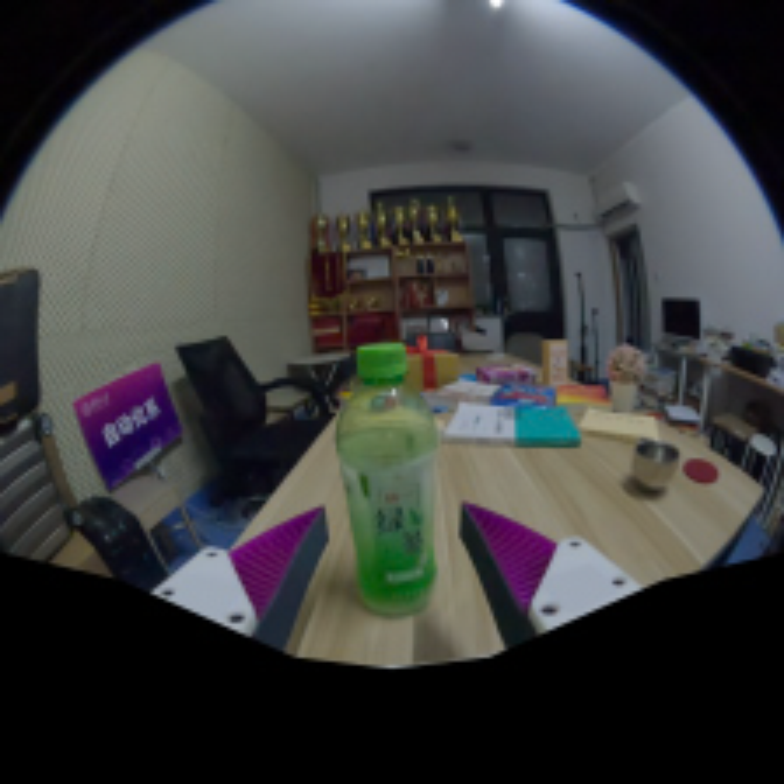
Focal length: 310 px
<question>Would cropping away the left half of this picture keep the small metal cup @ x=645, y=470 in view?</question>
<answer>yes</answer>
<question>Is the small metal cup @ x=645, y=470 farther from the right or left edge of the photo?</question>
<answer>left</answer>
